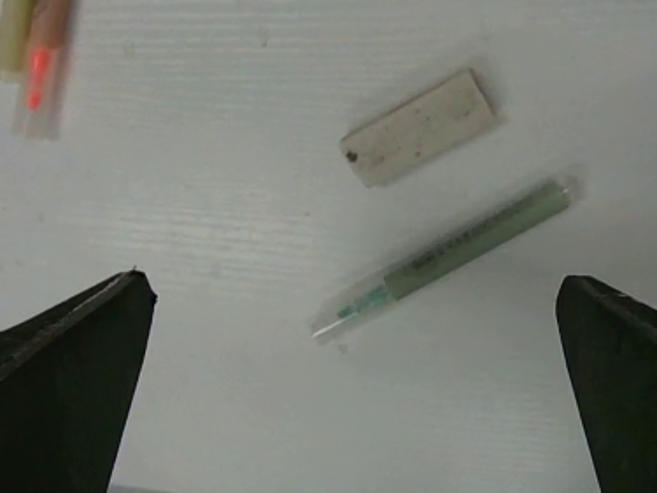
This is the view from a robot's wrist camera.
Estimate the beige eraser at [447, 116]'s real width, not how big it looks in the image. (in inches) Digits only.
0.8
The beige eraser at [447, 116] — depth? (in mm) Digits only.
243
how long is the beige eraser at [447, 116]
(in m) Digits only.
0.053
